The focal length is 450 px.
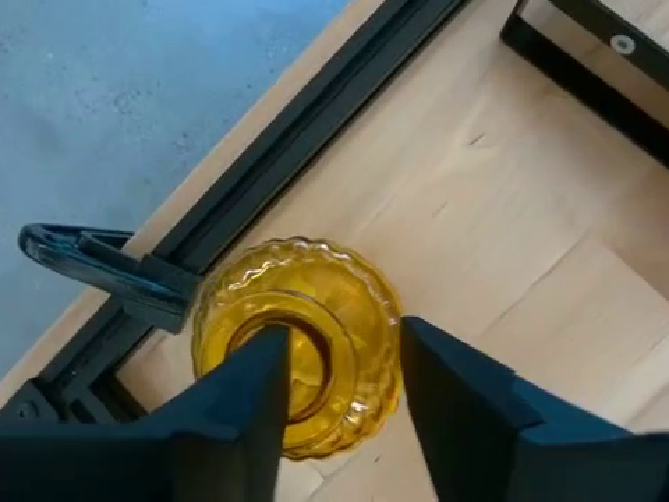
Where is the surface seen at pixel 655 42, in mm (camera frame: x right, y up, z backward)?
(96, 63, -143)

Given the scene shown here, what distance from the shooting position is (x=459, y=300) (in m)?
0.188

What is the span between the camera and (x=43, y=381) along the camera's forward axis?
7.10 inches

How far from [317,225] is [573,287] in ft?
0.345

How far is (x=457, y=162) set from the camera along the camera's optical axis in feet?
0.615

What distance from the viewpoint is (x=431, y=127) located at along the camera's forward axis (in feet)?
0.617

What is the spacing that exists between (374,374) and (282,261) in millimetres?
32

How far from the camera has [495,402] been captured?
2.65 inches

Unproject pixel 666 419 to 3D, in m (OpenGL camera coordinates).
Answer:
(0.128, -0.065, -0.182)

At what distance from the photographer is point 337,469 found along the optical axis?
19.2 centimetres

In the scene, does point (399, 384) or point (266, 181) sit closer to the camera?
point (399, 384)

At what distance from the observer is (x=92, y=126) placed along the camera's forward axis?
0.852 m

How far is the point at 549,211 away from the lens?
18.5 cm

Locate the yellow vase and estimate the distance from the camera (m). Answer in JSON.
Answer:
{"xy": [298, 342], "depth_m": 0.097}

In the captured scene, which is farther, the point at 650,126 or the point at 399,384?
the point at 650,126

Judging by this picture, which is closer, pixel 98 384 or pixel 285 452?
pixel 285 452

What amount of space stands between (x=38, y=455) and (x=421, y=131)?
0.584 ft

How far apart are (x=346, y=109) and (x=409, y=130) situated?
0.029 metres
